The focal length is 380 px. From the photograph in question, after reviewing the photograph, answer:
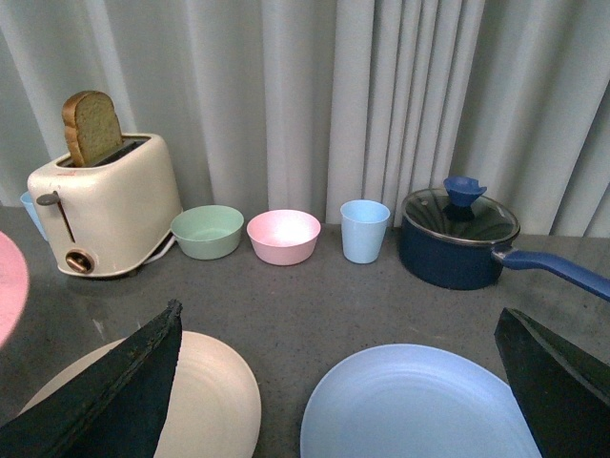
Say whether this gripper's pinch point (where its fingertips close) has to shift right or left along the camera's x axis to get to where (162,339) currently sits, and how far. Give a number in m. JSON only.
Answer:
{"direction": "left", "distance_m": 0.040}

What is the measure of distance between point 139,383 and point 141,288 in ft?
1.692

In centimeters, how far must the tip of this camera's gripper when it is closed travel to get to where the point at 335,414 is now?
30.9

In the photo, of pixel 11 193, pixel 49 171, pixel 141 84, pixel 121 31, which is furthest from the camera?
pixel 11 193

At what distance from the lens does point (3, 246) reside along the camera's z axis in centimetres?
35.2

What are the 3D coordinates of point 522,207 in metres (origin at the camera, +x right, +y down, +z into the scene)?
(0.394, -0.047, 0.683)

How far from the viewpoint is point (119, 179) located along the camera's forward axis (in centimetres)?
51.8

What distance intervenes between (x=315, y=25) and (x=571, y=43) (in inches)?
14.66

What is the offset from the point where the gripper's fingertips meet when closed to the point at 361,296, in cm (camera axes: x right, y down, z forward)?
(7.2, 6.6, 43.6)

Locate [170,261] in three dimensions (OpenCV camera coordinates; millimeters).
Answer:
(-216, 45, 607)

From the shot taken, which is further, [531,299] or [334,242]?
[334,242]

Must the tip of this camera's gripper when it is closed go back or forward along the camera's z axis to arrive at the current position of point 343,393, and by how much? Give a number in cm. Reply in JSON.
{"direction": "forward", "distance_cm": 28.5}

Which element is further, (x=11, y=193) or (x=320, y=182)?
(x=11, y=193)

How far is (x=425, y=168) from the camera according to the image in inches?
25.41

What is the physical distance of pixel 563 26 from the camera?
534mm

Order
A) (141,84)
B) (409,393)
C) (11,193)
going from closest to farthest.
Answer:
1. (409,393)
2. (141,84)
3. (11,193)

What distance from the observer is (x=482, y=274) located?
0.532 meters

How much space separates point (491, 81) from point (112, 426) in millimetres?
667

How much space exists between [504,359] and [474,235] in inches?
17.72

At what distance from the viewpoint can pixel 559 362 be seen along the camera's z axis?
0.078m

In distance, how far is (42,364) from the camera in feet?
1.413

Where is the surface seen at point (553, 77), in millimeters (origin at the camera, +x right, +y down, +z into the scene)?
(379, -238, 575)

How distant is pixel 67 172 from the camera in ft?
1.647

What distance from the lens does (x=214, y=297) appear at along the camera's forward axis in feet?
1.751

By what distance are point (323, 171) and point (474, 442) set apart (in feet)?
1.581

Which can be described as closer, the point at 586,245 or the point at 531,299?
the point at 531,299

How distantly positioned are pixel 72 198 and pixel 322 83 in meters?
0.403
